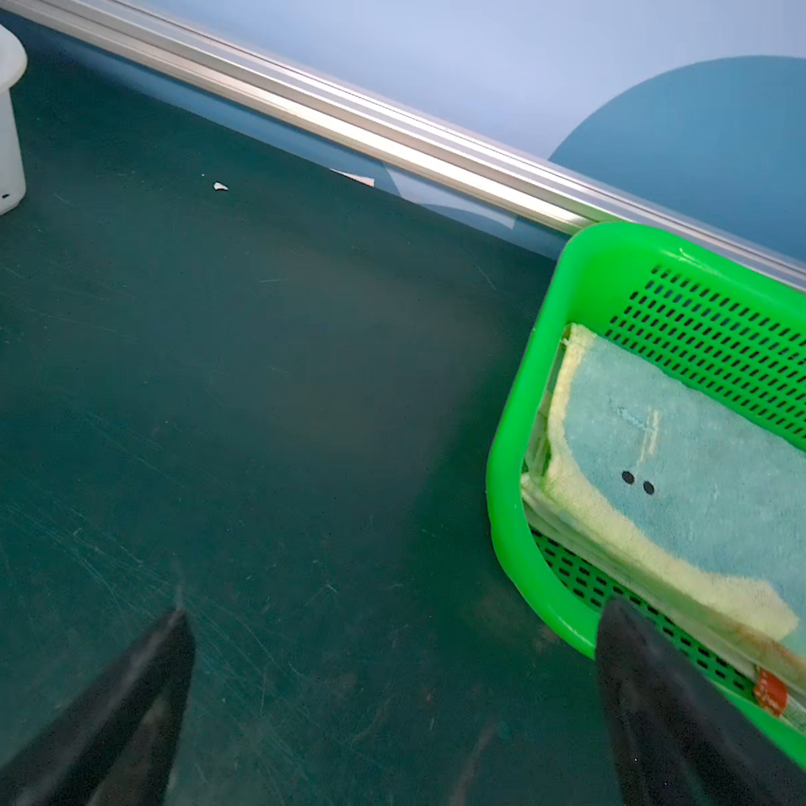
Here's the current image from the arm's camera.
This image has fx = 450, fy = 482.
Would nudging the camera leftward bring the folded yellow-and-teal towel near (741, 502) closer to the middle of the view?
no

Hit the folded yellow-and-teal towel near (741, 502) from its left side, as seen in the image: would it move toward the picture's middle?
no

